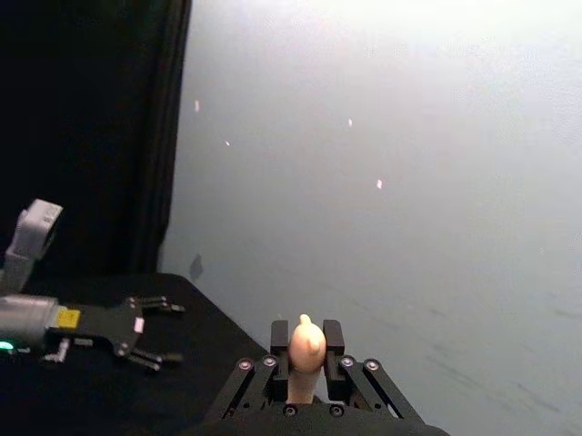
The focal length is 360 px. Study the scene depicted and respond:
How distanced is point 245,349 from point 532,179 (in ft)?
1.771

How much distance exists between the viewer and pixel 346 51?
56.6cm

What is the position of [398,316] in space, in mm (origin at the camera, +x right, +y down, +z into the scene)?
(150, 135, 489)

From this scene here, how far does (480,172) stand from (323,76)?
1.026 feet

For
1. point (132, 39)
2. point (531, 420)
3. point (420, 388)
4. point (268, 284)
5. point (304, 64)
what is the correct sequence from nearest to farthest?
point (531, 420)
point (420, 388)
point (304, 64)
point (268, 284)
point (132, 39)

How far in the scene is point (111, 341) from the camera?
404 millimetres

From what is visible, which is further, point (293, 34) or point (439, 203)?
point (293, 34)

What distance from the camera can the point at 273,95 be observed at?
0.703m

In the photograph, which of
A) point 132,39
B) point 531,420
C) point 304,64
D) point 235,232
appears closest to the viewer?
point 531,420

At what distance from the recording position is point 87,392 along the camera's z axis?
493 millimetres

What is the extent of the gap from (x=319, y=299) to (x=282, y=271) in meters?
0.104

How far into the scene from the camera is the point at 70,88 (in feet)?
2.794

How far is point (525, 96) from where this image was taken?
379 millimetres

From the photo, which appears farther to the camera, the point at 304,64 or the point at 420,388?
the point at 304,64

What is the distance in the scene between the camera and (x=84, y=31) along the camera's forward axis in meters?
0.843

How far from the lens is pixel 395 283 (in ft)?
1.624

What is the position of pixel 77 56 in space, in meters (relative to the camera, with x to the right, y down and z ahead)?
(-0.504, -0.386, 0.846)

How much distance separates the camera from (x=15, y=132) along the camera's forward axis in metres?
0.805

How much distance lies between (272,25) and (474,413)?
2.375 feet

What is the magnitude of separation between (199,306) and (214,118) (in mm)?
450

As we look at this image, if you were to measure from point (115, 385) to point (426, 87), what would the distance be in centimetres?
60.2

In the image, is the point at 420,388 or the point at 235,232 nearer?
the point at 420,388

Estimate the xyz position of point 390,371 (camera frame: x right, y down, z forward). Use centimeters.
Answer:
(14.1, 21.3, 49.6)
